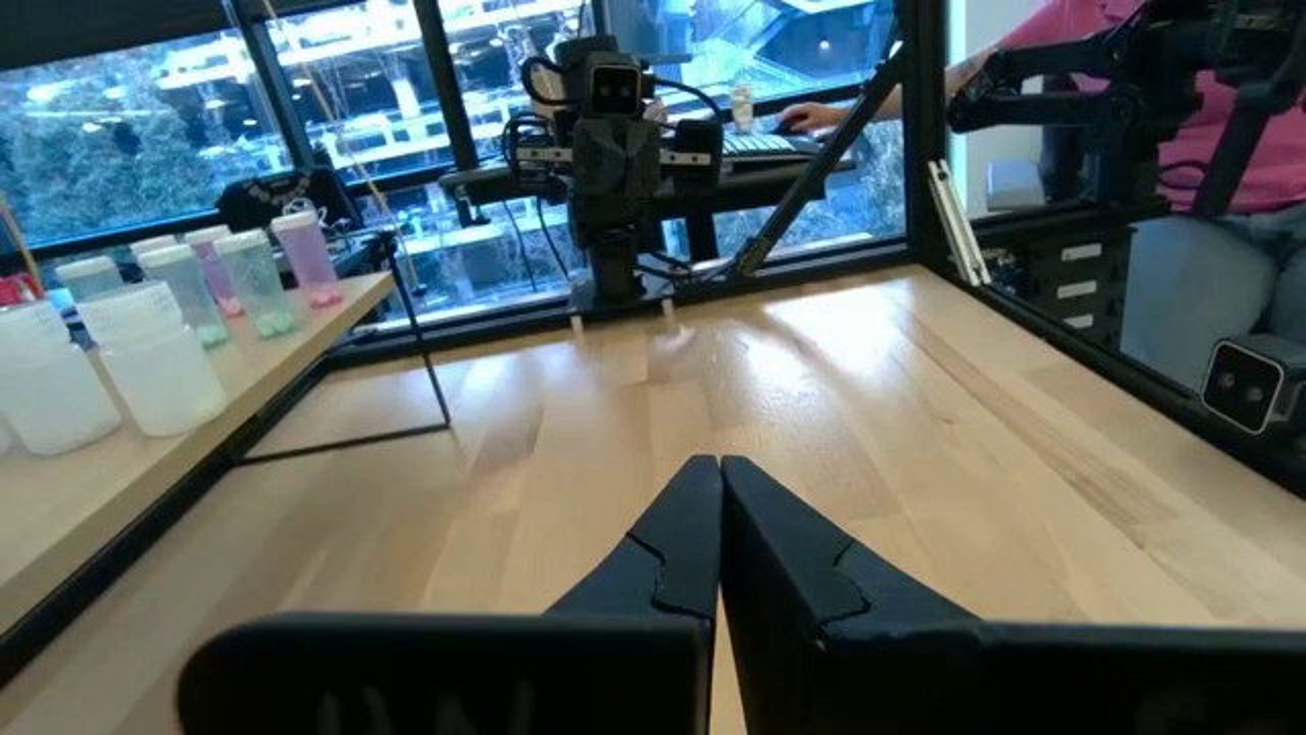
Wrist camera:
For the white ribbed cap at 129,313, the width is 2 cm.
